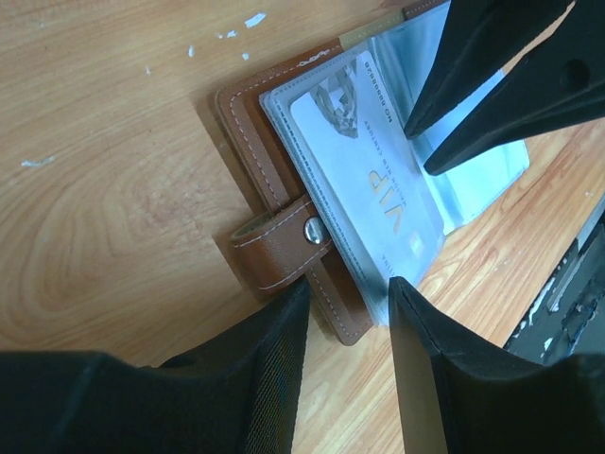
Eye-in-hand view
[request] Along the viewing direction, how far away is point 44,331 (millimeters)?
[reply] approx. 111 millimeters
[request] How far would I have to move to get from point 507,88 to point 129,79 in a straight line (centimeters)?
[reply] approx. 10.9 centimeters
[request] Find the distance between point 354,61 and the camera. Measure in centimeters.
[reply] approx. 14.8 centimeters
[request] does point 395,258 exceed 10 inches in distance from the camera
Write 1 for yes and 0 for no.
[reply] 0
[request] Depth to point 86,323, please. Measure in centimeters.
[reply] approx. 11.6 centimeters
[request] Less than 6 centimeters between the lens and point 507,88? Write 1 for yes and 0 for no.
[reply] 0
